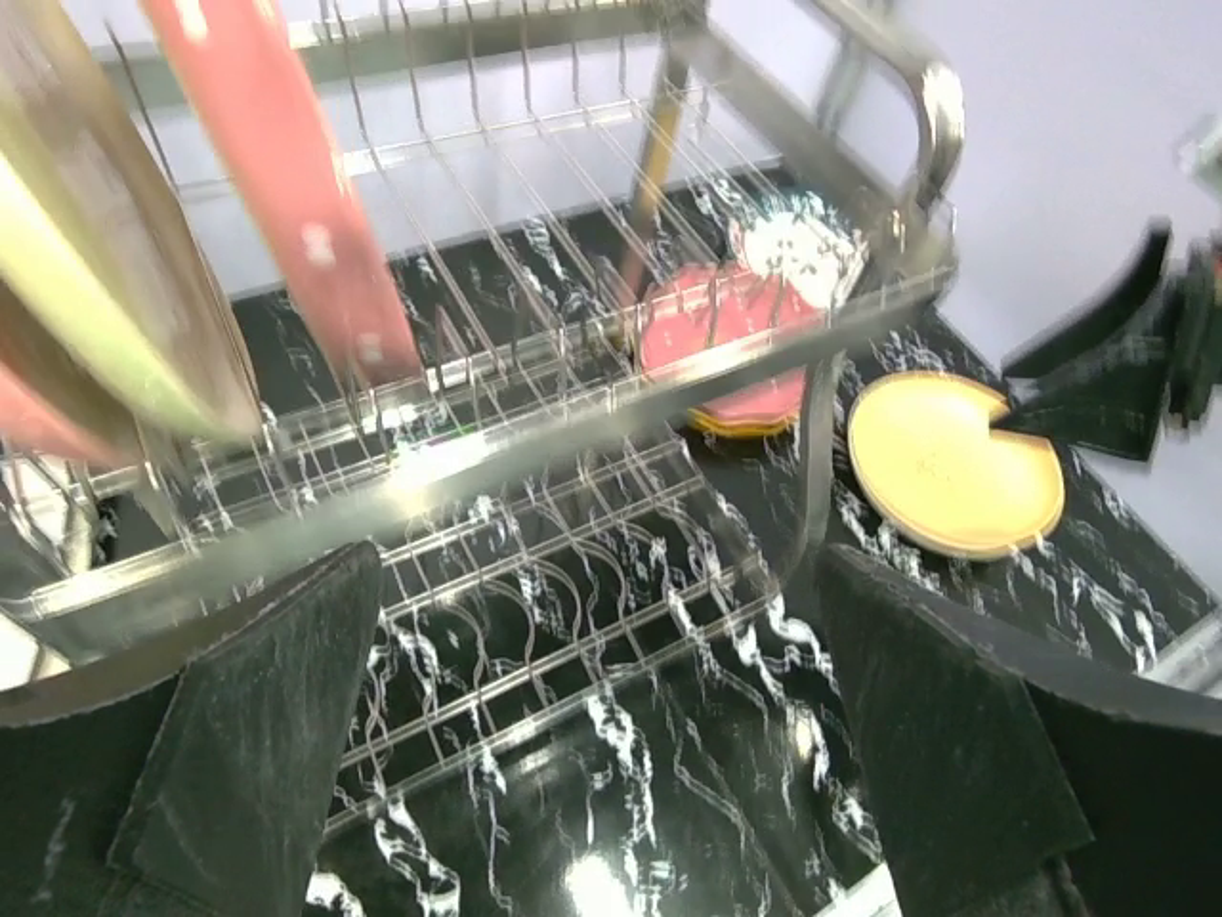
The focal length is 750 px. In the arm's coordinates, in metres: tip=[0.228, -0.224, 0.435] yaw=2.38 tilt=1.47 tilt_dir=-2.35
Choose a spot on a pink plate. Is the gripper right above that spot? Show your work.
Pink plate: pixel (243, 77)
Spot straight below the gripper: (511, 847)
Error right in the picture ≈ -0.086 m
Error up in the picture ≈ 0.090 m
Picture right, in the arm's axes = (cos(yaw), sin(yaw)) = (cos(2.38), sin(2.38)) = (-0.724, 0.690)
Picture up, in the arm's axes = (-sin(yaw), cos(yaw)) = (-0.690, -0.724)
Move = error right * picture right + error up * picture up = -0.086 * (-0.724, 0.690) + 0.090 * (-0.690, -0.724) = (0.000, -0.124) m
Goal = tip + move = (0.228, -0.224) + (0.000, -0.124) = (0.228, -0.348) m
Length of the move = sqrt(0.000^2 + (-0.124)^2) = 0.124 m
Lined up (within 0.02 m)? 0.124 >= 0.02, so no
